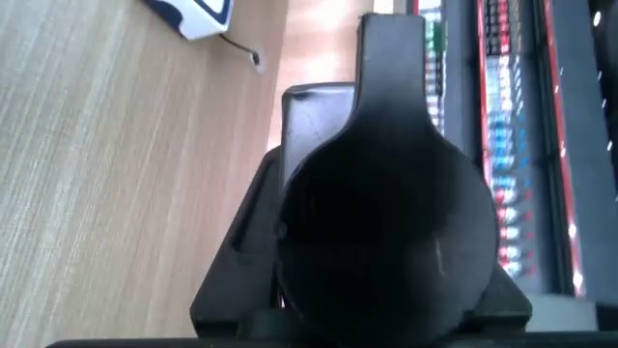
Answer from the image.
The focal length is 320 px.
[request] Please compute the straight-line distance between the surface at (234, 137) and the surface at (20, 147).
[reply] 0.295 m
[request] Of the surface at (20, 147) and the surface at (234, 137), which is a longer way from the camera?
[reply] the surface at (234, 137)
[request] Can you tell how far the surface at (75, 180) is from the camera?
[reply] 0.294 m
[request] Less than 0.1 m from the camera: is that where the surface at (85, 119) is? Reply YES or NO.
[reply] NO
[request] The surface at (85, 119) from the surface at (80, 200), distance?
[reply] 0.078 m
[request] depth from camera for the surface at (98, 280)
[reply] 0.315 m
